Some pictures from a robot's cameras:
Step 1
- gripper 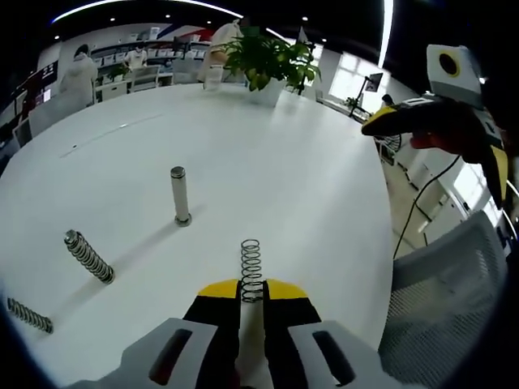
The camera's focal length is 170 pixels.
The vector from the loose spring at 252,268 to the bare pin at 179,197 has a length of 8.5 cm.
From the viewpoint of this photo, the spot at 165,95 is 54.7 cm away.
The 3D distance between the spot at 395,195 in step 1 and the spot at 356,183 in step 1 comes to 290.9 cm.
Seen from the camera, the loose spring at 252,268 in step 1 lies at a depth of 13.7 cm.
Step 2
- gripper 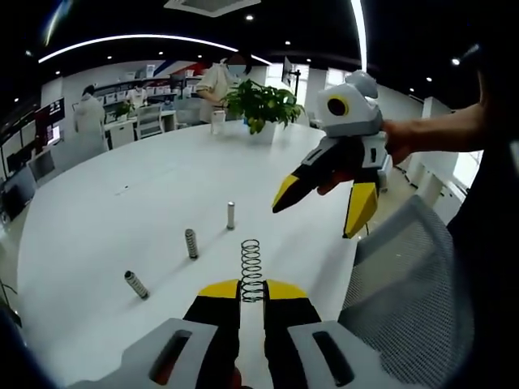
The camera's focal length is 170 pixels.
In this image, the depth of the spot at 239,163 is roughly 59.1 cm.
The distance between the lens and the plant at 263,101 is 66.9 cm.
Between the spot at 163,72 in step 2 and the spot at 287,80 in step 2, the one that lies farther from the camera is the spot at 163,72 in step 2.
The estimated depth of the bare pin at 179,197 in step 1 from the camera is 13.1 cm.
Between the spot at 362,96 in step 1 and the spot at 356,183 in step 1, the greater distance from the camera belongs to the spot at 362,96 in step 1.
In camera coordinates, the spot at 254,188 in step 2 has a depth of 45.6 cm.
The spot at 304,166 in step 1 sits 28.6 cm from the camera.
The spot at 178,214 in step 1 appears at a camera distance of 14.6 cm.
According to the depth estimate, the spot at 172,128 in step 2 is 263.7 cm from the camera.
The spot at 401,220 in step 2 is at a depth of 22.8 cm.
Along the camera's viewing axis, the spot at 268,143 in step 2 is 83.8 cm out.
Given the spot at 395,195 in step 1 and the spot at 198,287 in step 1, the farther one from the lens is the spot at 395,195 in step 1.
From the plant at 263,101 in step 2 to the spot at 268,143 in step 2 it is 23.1 cm.
